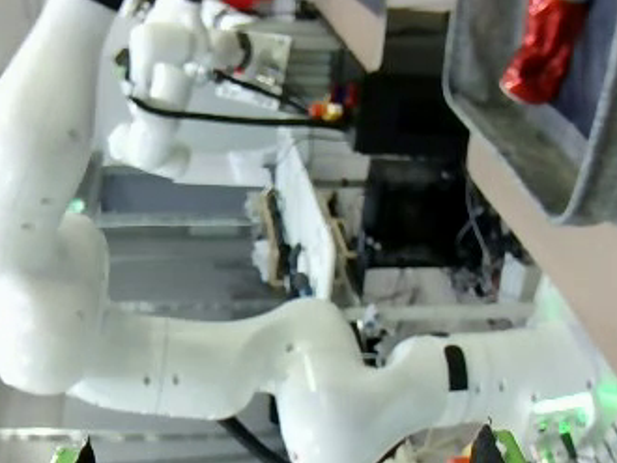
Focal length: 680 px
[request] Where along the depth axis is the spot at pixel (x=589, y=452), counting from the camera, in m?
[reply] Looks like 0.773 m.
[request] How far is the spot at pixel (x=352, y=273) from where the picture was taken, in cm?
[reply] Approximately 281.1 cm.
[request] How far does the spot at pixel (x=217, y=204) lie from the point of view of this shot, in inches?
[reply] Roughly 213.9 in from the viewpoint.
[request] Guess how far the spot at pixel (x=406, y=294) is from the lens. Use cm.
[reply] Around 335.7 cm.
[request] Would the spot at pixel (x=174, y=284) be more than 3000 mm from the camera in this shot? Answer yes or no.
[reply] yes
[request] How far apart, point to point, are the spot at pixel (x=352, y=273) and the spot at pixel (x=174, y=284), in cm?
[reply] approx 221.0 cm
